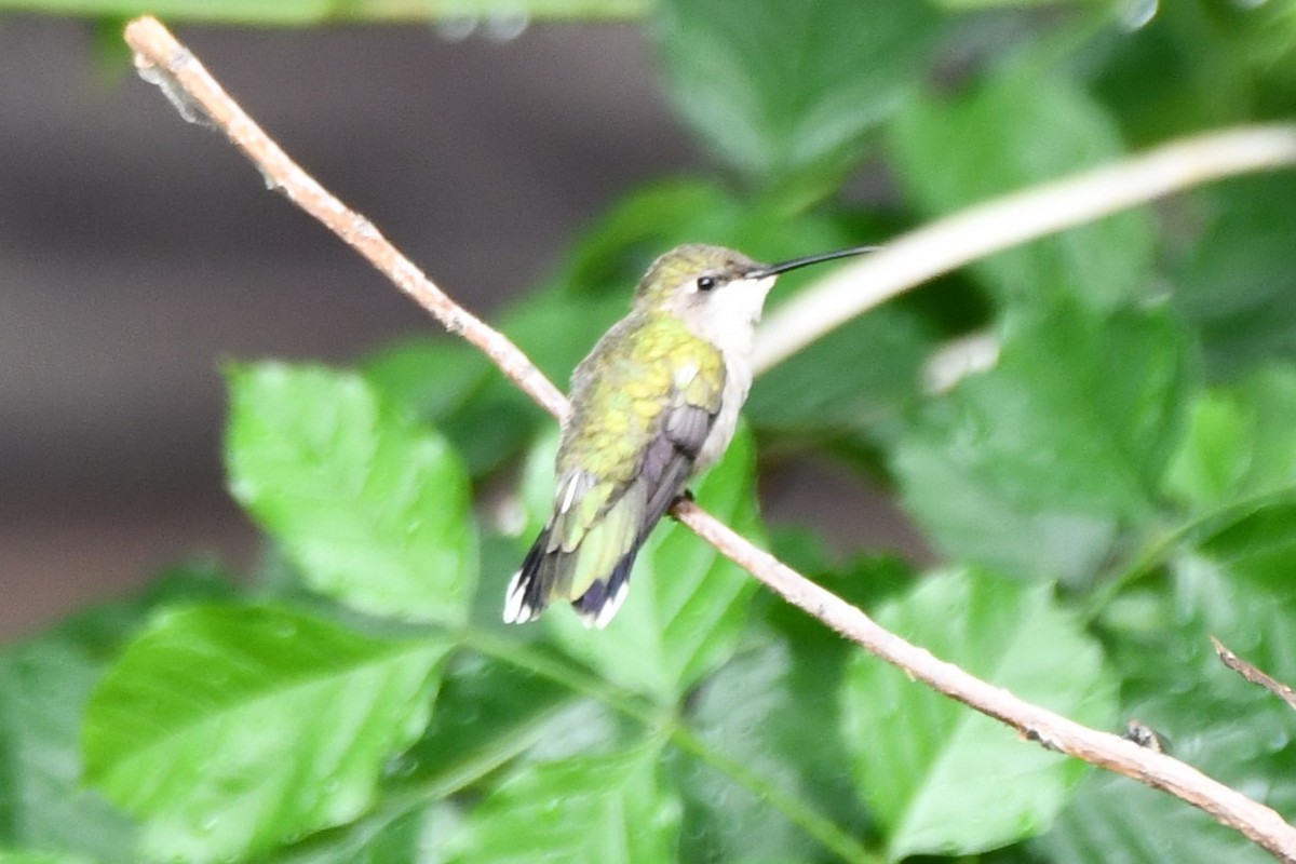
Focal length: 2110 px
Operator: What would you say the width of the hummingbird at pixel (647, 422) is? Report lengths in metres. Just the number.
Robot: 0.022
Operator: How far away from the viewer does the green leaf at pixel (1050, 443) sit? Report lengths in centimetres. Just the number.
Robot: 26.3
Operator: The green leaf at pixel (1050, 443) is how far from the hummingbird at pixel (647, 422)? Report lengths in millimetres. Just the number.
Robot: 53
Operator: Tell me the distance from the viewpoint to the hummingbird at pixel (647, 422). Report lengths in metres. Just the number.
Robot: 0.279
